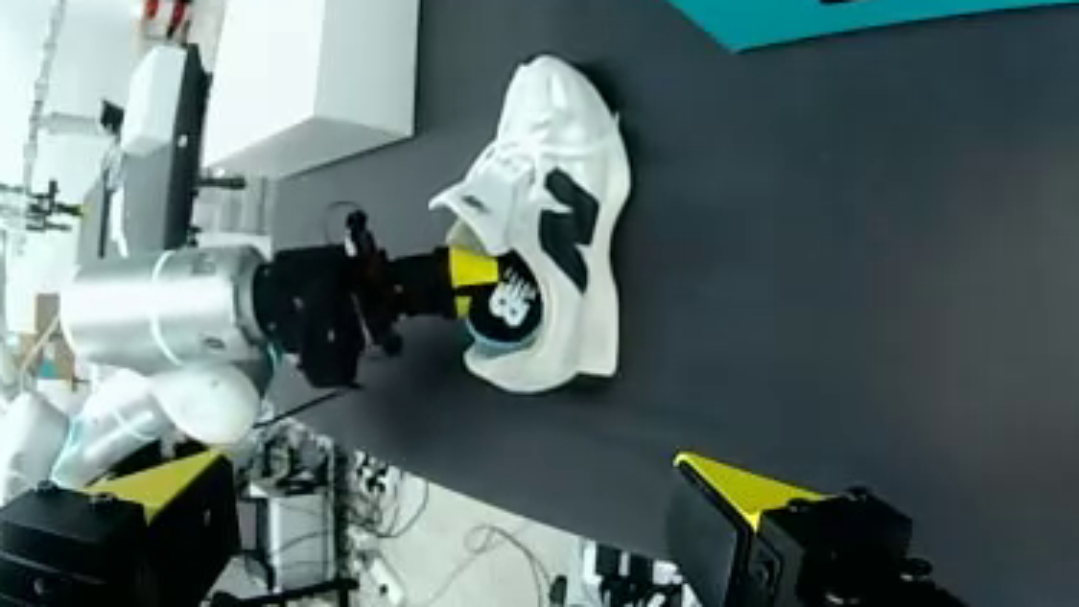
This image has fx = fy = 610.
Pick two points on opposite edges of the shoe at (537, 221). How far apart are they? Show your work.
Actual size ~ 25.2 cm
Endpoints: (509, 88), (571, 377)
Size in the image = sqrt((571 - 509)**2 + (377 - 88)**2) = 296 px
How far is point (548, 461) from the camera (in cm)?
53.8
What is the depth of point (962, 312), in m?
0.29
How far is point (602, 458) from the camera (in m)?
0.49
